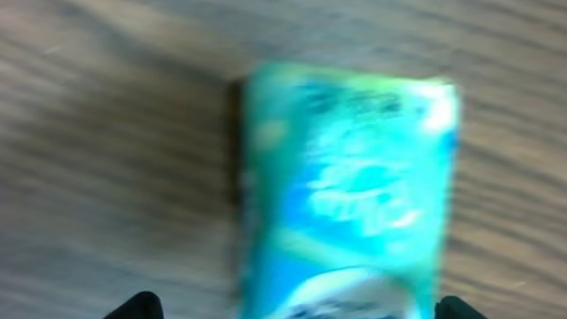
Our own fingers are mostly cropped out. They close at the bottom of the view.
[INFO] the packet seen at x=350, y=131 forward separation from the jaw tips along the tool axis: 0.022 m
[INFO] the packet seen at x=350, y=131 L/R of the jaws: right
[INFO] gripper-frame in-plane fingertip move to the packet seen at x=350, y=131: right 0.011 m, up 0.034 m
